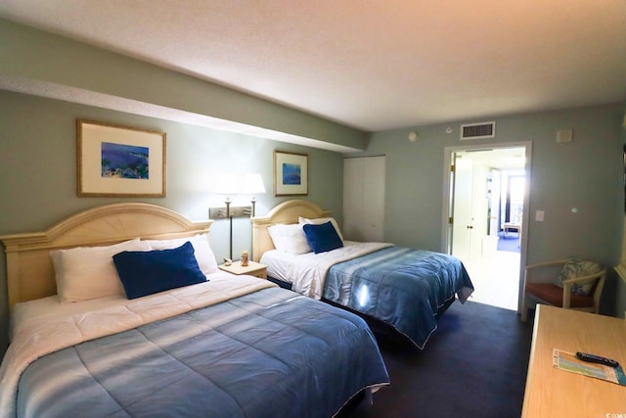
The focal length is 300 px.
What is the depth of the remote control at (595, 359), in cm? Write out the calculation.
Opposite edges: (575, 355), (619, 364)
Physical size across the view ≈ 17.1 cm
Apparent size = √((619 − 575)² + (364 − 355)²) = 45 px
Depth = focal length × physical size / apparent size = 300 × 17.1 / 45 = 114.0 cm
